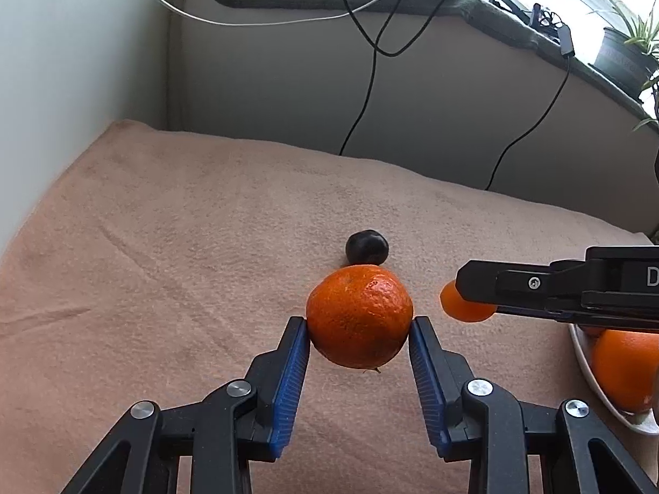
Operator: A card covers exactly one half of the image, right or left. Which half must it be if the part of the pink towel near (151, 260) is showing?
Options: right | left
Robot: right
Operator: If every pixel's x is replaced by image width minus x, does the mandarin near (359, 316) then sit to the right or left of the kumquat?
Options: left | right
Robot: right
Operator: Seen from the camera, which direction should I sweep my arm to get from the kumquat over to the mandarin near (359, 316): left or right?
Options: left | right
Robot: left
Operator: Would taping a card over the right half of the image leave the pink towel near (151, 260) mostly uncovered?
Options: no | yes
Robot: yes
